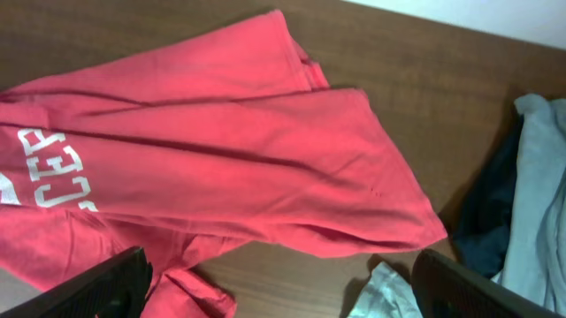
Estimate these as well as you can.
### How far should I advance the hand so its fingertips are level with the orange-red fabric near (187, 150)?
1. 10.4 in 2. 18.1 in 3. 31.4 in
1.

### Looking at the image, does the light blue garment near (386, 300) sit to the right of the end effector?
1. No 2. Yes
2.

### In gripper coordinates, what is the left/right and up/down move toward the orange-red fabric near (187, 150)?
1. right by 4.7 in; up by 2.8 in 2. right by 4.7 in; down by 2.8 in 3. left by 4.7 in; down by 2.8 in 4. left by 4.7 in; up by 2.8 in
3.

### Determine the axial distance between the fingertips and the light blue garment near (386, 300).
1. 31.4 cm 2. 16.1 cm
2.

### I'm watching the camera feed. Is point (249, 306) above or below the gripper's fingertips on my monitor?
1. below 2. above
1.

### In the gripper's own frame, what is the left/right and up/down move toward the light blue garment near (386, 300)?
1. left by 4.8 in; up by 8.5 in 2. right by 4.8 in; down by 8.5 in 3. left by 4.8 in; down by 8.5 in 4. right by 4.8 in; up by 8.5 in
2.

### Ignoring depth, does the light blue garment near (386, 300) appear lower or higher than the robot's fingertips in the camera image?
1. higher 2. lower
2.

